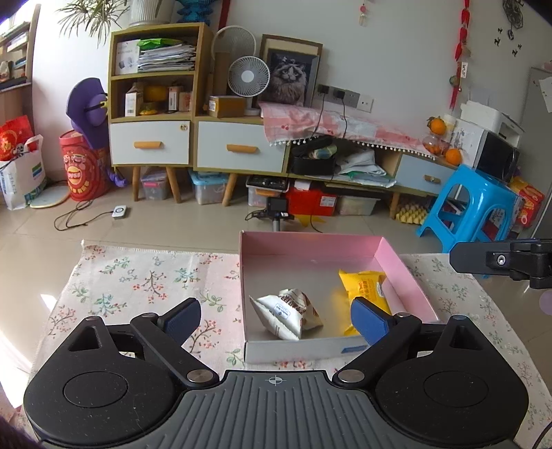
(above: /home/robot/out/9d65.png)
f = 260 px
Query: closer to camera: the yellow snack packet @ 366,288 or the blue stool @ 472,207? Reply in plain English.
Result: The yellow snack packet is nearer the lens.
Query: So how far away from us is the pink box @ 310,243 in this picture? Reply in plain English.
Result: About 41.8 cm.
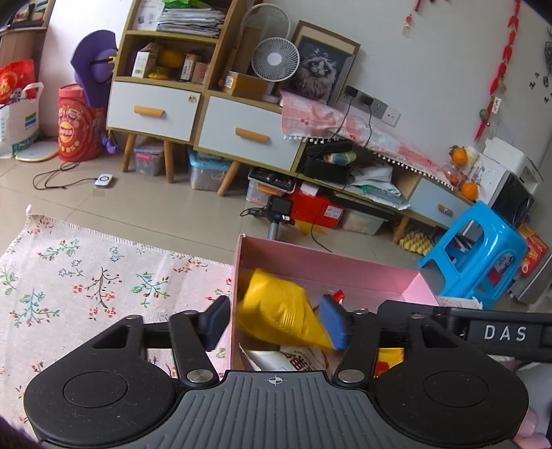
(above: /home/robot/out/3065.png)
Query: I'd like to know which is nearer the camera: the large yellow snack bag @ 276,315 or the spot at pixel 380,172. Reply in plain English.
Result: It looks like the large yellow snack bag @ 276,315 is nearer.
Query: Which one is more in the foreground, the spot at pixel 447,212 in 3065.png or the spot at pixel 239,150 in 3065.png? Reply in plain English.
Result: Going with the spot at pixel 239,150 in 3065.png.
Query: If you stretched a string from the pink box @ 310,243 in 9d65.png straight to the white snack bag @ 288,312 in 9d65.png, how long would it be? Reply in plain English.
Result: Approximately 16.6 cm.
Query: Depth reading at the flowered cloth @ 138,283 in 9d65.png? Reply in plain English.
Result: The camera is 32.8 cm from the flowered cloth @ 138,283 in 9d65.png.
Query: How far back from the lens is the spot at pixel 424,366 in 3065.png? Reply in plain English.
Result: Maybe 5.6 cm.
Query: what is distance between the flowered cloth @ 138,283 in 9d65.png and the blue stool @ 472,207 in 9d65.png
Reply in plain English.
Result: 119.8 cm
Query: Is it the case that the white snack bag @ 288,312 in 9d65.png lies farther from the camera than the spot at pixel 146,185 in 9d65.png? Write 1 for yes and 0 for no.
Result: 0
